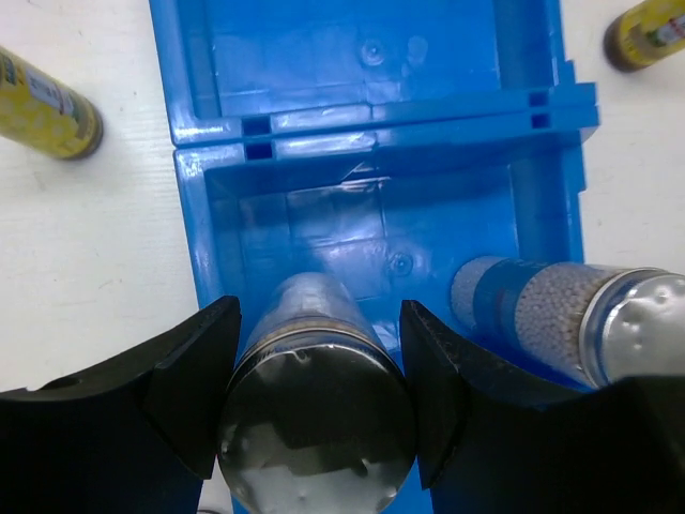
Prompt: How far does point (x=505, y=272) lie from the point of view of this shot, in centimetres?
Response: About 24.8 centimetres

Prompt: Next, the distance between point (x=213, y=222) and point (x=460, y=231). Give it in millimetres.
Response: About 195 millimetres

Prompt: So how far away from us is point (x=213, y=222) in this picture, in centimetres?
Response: About 18.6 centimetres

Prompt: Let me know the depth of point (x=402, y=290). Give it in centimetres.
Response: About 31.0 centimetres

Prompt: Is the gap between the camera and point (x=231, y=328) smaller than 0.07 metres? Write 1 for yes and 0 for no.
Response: 0

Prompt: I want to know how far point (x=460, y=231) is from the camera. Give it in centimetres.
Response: About 31.3 centimetres

